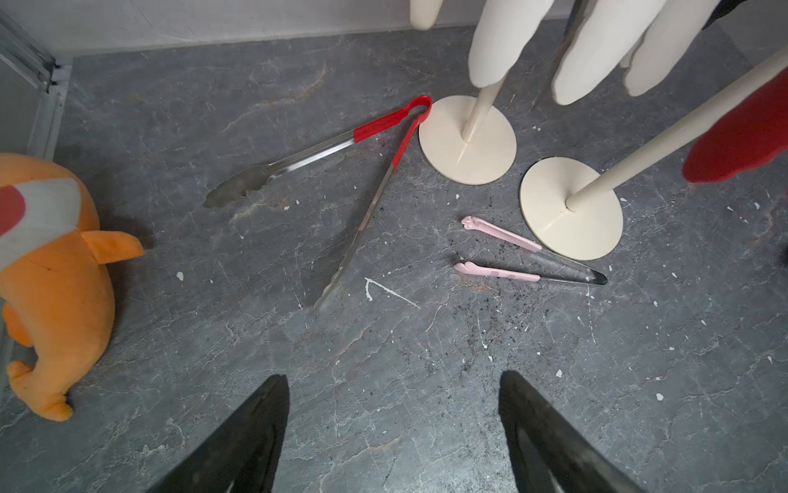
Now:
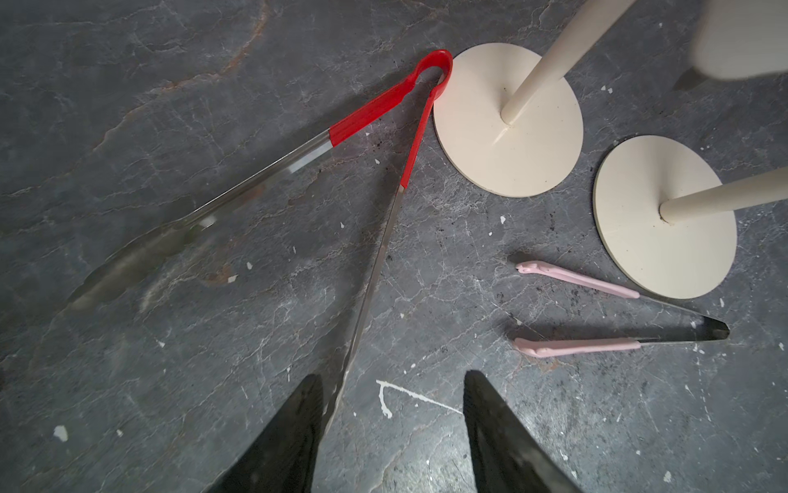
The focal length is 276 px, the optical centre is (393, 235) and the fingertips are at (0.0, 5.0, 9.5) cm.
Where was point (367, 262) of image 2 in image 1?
[367, 208]
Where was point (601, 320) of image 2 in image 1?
[519, 265]
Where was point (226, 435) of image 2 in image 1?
[270, 293]
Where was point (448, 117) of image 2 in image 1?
[428, 134]
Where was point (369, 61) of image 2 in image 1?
[383, 99]
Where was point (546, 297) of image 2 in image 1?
[481, 245]
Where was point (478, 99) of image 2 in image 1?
[448, 125]
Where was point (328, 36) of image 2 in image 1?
[360, 84]
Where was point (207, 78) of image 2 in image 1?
[288, 101]
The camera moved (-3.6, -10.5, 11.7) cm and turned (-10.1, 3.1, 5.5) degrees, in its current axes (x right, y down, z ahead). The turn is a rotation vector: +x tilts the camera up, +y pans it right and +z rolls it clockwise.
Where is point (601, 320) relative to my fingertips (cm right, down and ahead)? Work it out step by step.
Same point in image 1: (519, 265)
Lens distortion: small
With the camera's turn undone = (519, 265) rotated by (10.1, -3.1, -5.5) degrees = (501, 205)
Parallax in y = 205 - 320 = -115 px
Pixels from centre = 205 - 235 = -30 px
Depth = (focal length * move down - pixels from centre * move ahead) / parallax = (276 * (-10.5) - (-30) * 11.7) / (-115) = (-2898 - (-351)) / (-115) = -2547 / (-115) = 22.1 cm
Right of the camera ~ 16.7 cm
Down from the camera ~ 6.4 cm
Offset = (right, down, depth) - fingertips = (16.7, 6.4, 22.1) - (0.0, 5.0, 9.5) = (16.7, 1.4, 12.6) cm
If I closed now, would that point be between the fingertips? no
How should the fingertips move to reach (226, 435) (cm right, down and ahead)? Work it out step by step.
Same point in image 1: (270, 293)
Lens distortion: small
With the camera's turn undone = (270, 293) rotated by (10.1, -3.1, -5.5) degrees = (259, 257)
Parallax in y = 257 - 435 = -178 px
Pixels from centre = 257 - 235 = 22 px
Depth = (focal length * move down - pixels from centre * move ahead) / parallax = (276 * (-10.5) - 22 * 11.7) / (-178) = (-2898 - 257.4) / (-178) = -3155.4 / (-178) = 17.7 cm
Right of the camera ~ -10.7 cm
Down from the camera ~ 12.0 cm
Offset = (right, down, depth) - fingertips = (-10.7, 12.0, 17.7) - (0.0, 5.0, 9.5) = (-10.7, 7.0, 8.2) cm
If I closed now, would that point be between the fingertips? no
